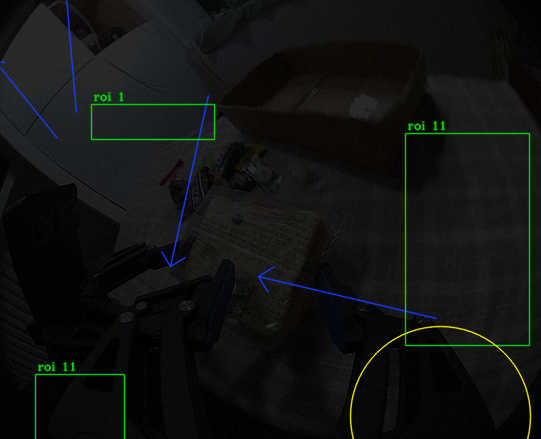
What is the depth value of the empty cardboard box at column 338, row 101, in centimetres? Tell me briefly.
23.8 cm.
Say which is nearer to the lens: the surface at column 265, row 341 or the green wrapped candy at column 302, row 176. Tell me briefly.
I'd say the surface at column 265, row 341.
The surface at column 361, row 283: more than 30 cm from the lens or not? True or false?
False.
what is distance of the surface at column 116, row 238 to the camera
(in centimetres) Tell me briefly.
The surface at column 116, row 238 sits about 45.0 cm away.
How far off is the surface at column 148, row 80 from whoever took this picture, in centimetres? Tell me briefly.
48.0 cm.
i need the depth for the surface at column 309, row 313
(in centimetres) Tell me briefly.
14.4 cm, roughly.
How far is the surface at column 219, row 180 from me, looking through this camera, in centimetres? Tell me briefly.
24.5 cm, roughly.
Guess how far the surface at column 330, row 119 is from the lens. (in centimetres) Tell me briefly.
The depth is 14.6 cm.
